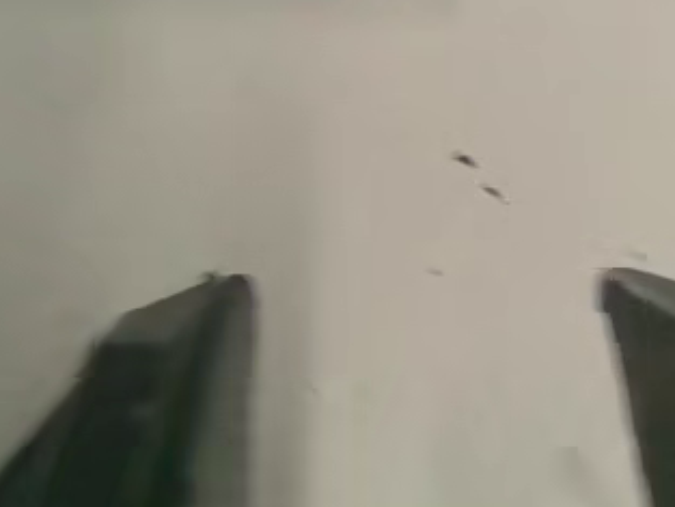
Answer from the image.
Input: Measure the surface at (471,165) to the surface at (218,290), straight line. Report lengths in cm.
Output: around 12.6 cm
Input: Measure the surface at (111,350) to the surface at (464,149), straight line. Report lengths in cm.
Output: around 14.7 cm
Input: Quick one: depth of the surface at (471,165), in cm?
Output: around 20.8 cm
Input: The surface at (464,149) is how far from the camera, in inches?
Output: around 8.2 in
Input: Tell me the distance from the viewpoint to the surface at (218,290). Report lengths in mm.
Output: around 94 mm
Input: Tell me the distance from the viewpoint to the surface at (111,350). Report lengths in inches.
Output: around 3.0 in
